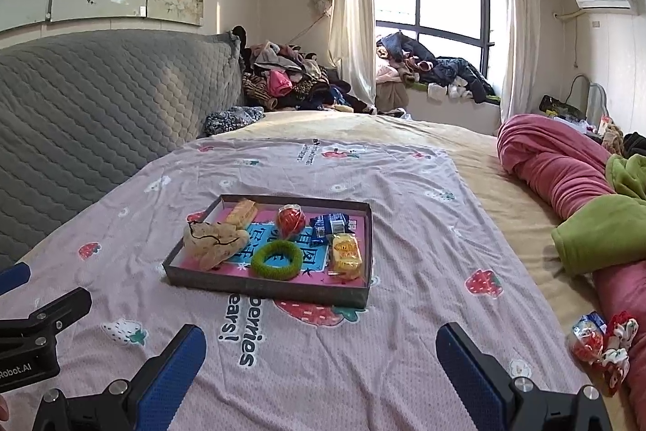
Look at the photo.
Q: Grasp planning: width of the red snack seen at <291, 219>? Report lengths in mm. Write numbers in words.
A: forty-nine millimetres
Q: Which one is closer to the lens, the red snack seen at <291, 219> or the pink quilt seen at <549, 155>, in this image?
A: the red snack
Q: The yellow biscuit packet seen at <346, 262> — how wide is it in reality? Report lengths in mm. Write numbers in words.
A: forty-one millimetres
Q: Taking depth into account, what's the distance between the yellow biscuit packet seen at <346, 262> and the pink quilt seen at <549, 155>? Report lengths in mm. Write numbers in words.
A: seven hundred twenty-three millimetres
